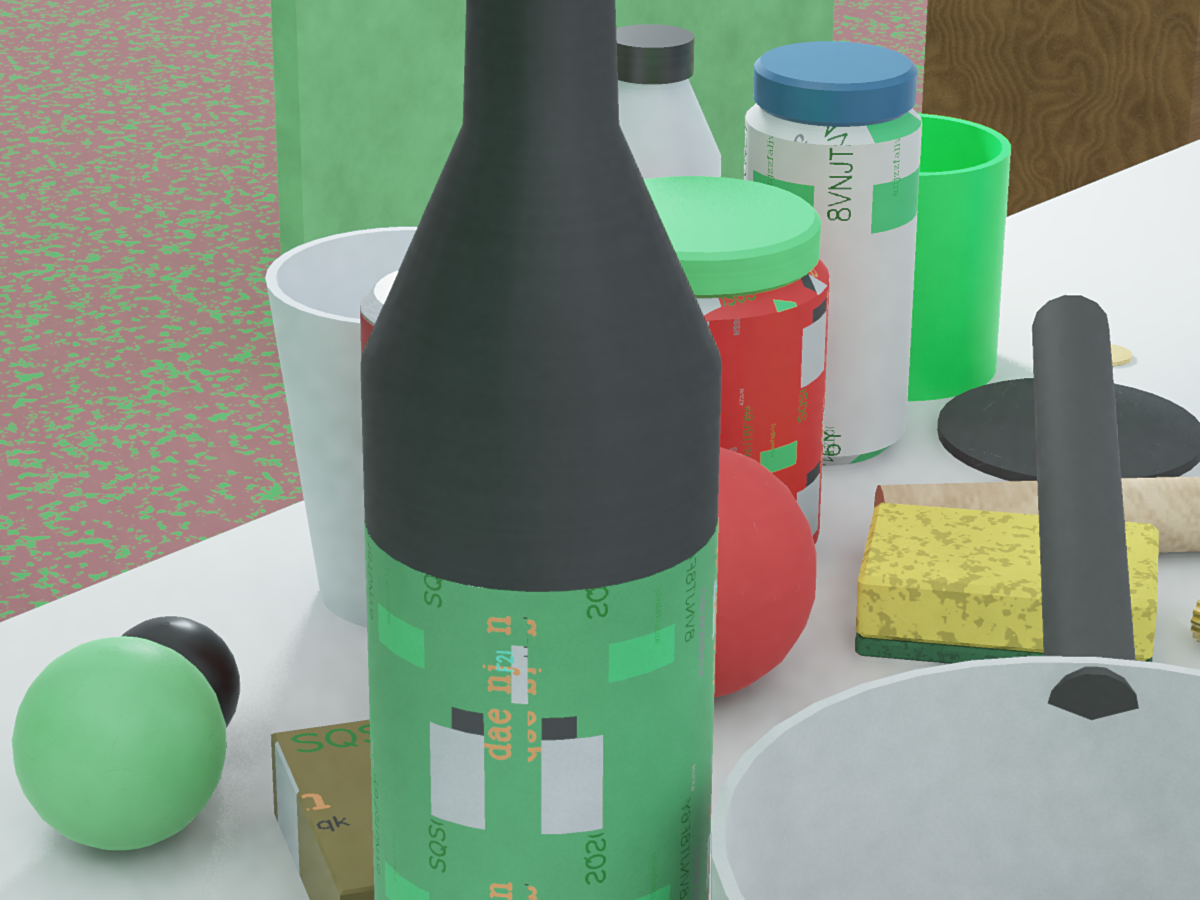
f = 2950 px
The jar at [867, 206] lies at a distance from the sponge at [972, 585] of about 16 centimeters.
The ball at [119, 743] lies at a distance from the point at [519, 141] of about 25 centimeters.
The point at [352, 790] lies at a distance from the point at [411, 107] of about 214 centimeters.
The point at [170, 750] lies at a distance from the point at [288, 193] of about 207 centimeters.
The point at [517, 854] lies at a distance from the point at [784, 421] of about 32 centimeters.
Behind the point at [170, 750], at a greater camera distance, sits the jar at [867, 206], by 22 centimeters.
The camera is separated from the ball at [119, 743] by 76 centimeters.
